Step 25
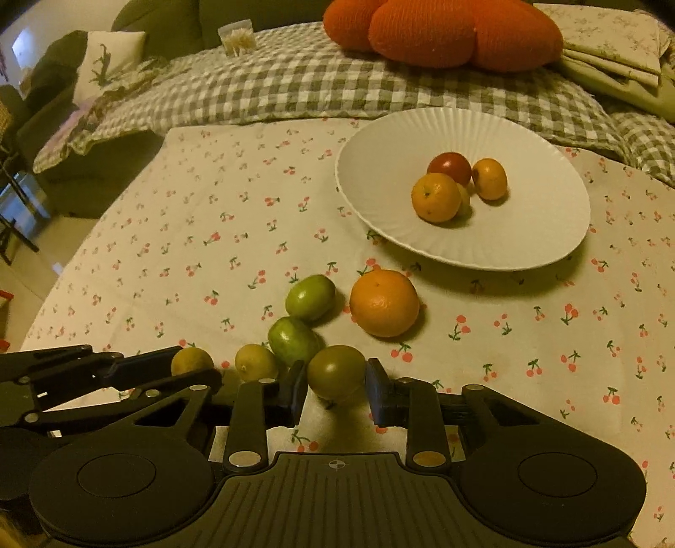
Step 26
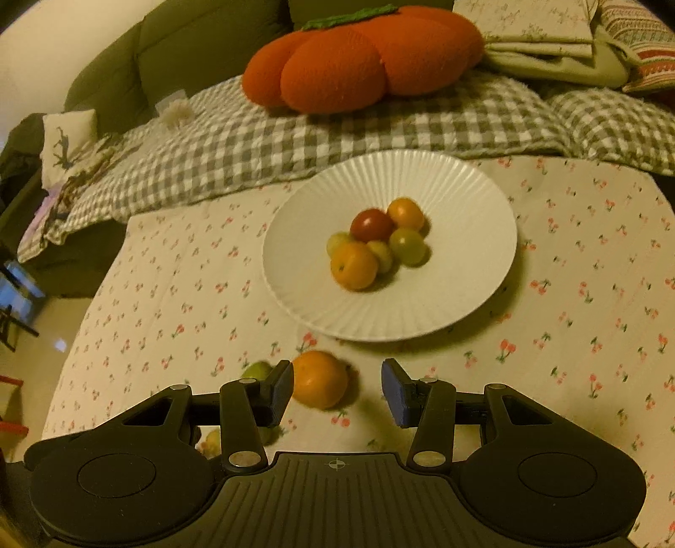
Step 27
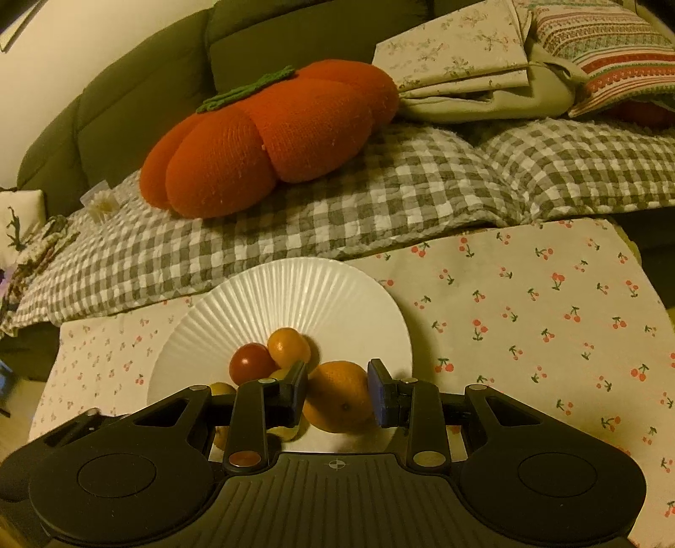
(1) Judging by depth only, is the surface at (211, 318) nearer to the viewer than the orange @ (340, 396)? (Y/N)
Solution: N
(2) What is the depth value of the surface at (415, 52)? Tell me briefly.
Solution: The depth of the surface at (415, 52) is 402 mm.
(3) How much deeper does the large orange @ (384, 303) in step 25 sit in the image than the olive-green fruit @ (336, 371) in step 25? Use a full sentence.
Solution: Subtracting the depth of the olive-green fruit @ (336, 371) in step 25 from that of the large orange @ (384, 303) in step 25 gives 41 mm.
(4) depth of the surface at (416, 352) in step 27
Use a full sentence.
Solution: In camera coordinates, the surface at (416, 352) in step 27 has a depth of 227 mm.
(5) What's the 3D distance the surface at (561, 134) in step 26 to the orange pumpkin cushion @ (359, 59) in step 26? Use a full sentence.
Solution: The estimated distance from the orange pumpkin cushion @ (359, 59) in step 26 to the surface at (561, 134) in step 26 is 250 mm.
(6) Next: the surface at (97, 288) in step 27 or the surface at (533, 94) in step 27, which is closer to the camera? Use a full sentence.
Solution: Between the surface at (533, 94) in step 27 and the surface at (97, 288) in step 27, the nearer to the camera turns out to be the surface at (533, 94) in step 27.
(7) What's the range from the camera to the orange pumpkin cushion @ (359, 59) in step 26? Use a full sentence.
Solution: The orange pumpkin cushion @ (359, 59) in step 26 lies at roughly 276 mm from the camera.
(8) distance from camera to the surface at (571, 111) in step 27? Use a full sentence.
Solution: The distance from the camera to the surface at (571, 111) in step 27 is 296 mm.
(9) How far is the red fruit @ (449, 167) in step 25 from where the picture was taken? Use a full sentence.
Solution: The distance from the camera to the red fruit @ (449, 167) in step 25 comes out to 229 mm.
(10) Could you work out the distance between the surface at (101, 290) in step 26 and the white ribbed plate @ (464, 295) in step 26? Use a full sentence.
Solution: The surface at (101, 290) in step 26 and the white ribbed plate @ (464, 295) in step 26 sit about 491 mm from each other.
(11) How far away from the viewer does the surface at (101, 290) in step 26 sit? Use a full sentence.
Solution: The range from the camera to the surface at (101, 290) in step 26 is 389 mm.
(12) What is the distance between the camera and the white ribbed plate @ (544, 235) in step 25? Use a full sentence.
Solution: The white ribbed plate @ (544, 235) in step 25 appears at a camera distance of 188 mm.
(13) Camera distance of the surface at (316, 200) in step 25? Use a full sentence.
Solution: The depth at the surface at (316, 200) in step 25 is 267 mm.
